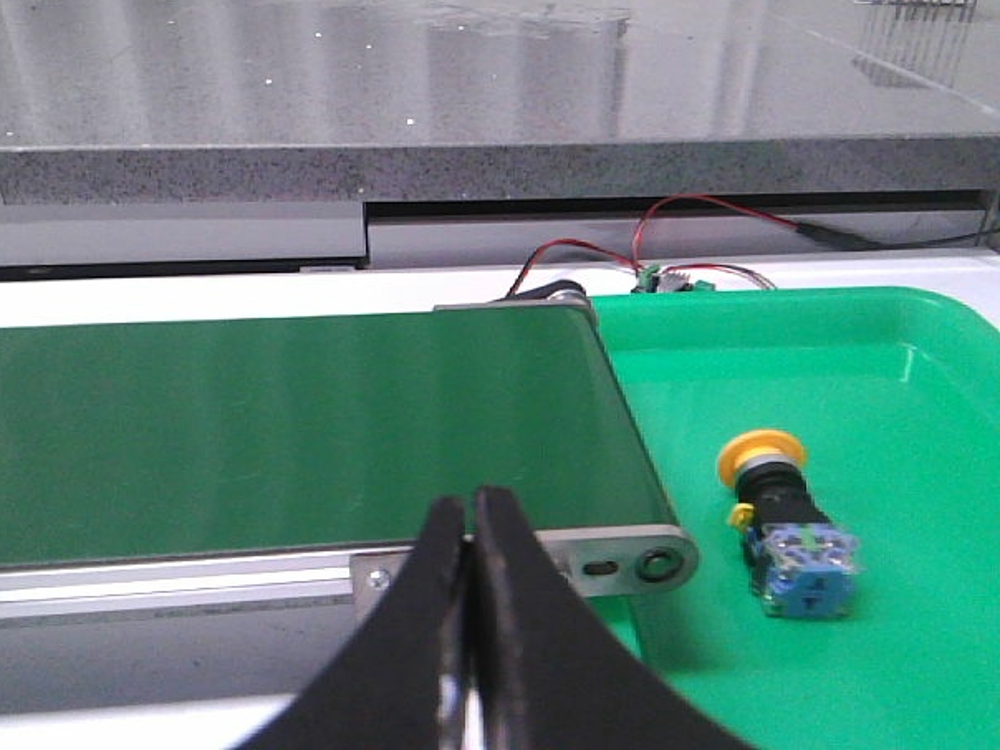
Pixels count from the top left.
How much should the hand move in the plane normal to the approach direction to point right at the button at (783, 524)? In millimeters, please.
The alignment correction needed for the button at (783, 524) in the gripper frame is 121 millimeters right and 109 millimeters down.
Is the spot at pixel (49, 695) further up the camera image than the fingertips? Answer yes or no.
No.
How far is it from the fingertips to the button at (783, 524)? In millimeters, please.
Estimated at 236 millimeters.
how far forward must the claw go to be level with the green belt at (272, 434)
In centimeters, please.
18.0 centimeters in the pointing direction.
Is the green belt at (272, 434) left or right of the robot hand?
Left for the green belt at (272, 434).
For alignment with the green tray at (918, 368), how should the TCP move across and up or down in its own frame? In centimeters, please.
To center the green tray at (918, 368) on the tool axis, the gripper moves 24.6 centimeters right and 10.4 centimeters down.
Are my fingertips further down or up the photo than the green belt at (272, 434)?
In the photo, the fingertips appear further down.
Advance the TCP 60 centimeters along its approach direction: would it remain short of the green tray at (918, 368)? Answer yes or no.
no
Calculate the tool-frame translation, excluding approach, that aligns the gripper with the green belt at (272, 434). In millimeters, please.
Move the gripper 76 millimeters left and 74 millimeters down.
